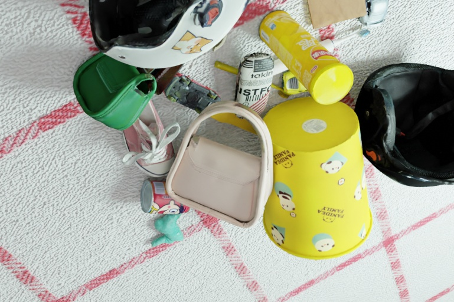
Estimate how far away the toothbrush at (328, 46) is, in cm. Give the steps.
Edges: (273, 67), (369, 30)
Actual size across the line of sight ≈ 19.7 cm
Apparent size = √((369 - 273)² + (67 - 30)²) = 103 px
Focal length ≈ 540 px
Distance from the camera = focal length · actual size / apparent size = 540 · 19.7 / 103 = 103.3 cm
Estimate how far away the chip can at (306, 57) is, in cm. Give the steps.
Edges: (265, 16), (345, 96)
Actual size across the line of sight ≈ 19.1 cm
Apparent size = √((345 - 265)² + (96 - 16)²) = 113 px
Distance from the camera = focal length · actual size / apparent size = 540 · 19.1 / 113 = 91.3 cm
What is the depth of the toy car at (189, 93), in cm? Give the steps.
Edges: (173, 77), (218, 101)
Actual size across the line of sight ≈ 9.3 cm
Apparent size = √((218 - 173)² + (101 - 77)²) = 51 px
Distance from the camera = focal length · actual size / apparent size = 540 · 9.3 / 51 = 98.5 cm
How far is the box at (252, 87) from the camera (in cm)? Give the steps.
Edges: (264, 53), (256, 112)
Actual size across the line of sight ≈ 11.2 cm
Apparent size = √((264 - 256)² + (112 - 53)²) = 60 px
Distance from the camera = focal length · actual size / apparent size = 540 · 11.2 / 60 = 100.8 cm
